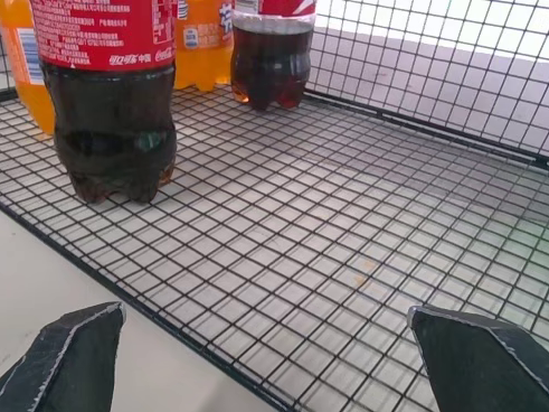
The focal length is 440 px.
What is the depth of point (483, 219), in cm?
24.7
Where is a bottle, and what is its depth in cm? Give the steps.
Pixel: (106, 53)
Opposite edges: (53, 101), (170, 101)
Apparent size = 170 - 53 = 117 px
Actual size ~ 5.5 cm
Distance = focal length * actual size / apparent size = 440 * 5.5 / 117 = 20.7 cm
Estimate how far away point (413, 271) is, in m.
0.208
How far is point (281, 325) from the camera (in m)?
0.175
